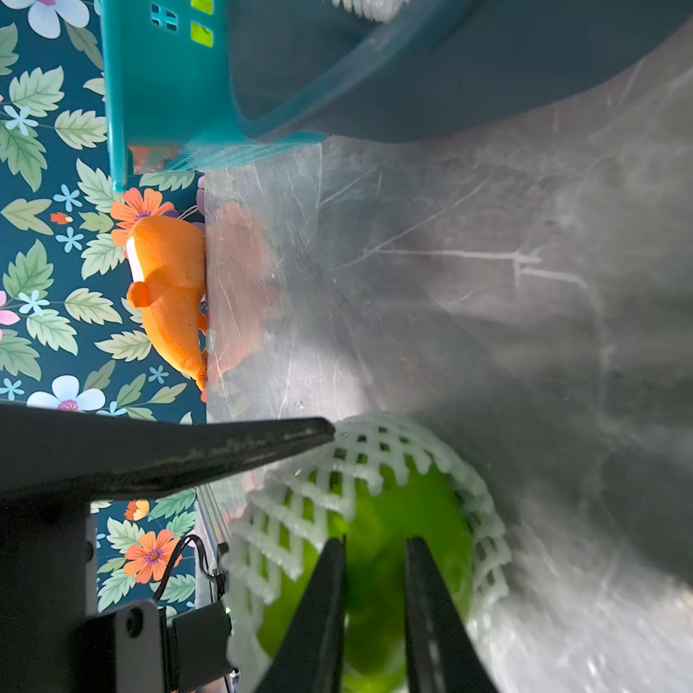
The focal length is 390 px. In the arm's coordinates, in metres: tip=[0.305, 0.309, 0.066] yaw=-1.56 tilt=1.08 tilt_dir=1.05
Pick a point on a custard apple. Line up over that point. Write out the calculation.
Custard apple: at (392, 521)
Going straight down, the gripper lands at: (367, 558)
Offset right in the picture: about 0.000 m
Offset up in the picture: about 0.007 m
Picture right, in the arm's axes = (cos(yaw), sin(yaw)) = (cos(-1.56), sin(-1.56)) = (0.011, -1.000)
Picture up, in the arm's axes = (-sin(yaw), cos(yaw)) = (1.000, 0.011)
Move = offset right * picture right + offset up * picture up = 0.000 * (0.011, -1.000) + 0.007 * (1.000, 0.011) = (0.007, 0.000) m
Target = tip + move = (0.305, 0.309) + (0.007, 0.000) = (0.312, 0.309) m
Length of the move = sqrt(0.007^2 + 0.000^2) = 0.007 m
Already lined up (within 0.02 m)? 0.007 < 0.02, so yes
